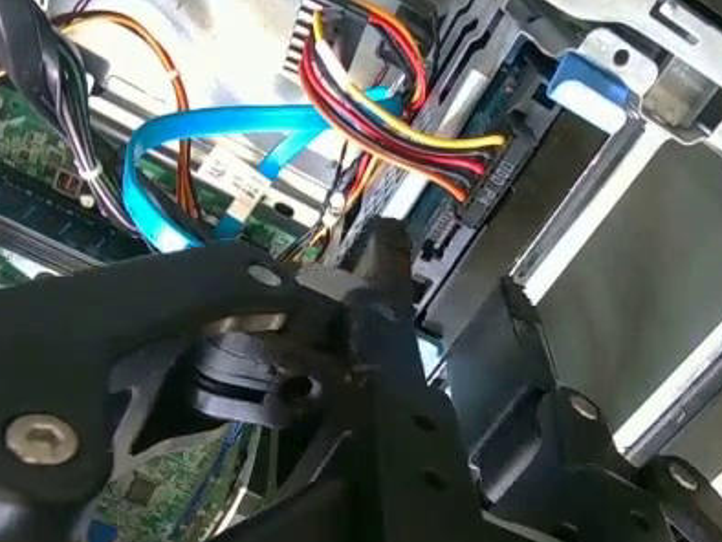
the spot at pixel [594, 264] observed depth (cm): 29.2
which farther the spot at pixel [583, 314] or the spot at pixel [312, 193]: spot at pixel [312, 193]
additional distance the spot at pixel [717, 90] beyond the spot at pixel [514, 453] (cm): 4.0
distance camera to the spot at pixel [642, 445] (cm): 17.9
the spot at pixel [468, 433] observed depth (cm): 12.8
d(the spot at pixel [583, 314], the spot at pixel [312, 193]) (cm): 12.9
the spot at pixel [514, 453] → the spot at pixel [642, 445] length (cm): 7.8
